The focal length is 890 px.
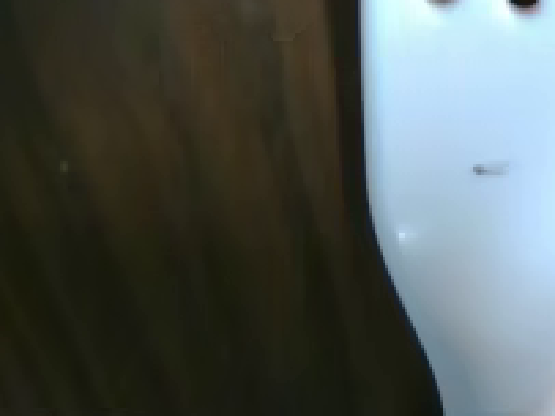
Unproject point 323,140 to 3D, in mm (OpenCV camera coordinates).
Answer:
(4, -6, 79)

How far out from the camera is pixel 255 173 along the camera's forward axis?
0.082 m

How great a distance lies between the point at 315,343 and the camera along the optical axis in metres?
0.091

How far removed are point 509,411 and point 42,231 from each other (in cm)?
4.8

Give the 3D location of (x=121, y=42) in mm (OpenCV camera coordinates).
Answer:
(-12, -14, 80)

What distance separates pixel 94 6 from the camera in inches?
3.10

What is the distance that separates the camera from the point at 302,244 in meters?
0.085

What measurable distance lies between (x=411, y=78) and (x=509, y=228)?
1.5 cm

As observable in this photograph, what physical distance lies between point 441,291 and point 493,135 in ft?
0.049

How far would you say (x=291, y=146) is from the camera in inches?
3.16

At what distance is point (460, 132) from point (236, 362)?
0.121 feet

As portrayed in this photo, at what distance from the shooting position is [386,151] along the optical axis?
0.243ft

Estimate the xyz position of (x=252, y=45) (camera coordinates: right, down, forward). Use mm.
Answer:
(-2, -14, 76)

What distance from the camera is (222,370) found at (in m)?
0.096

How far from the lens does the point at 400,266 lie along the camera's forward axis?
0.254 ft

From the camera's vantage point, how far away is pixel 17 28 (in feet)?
0.269
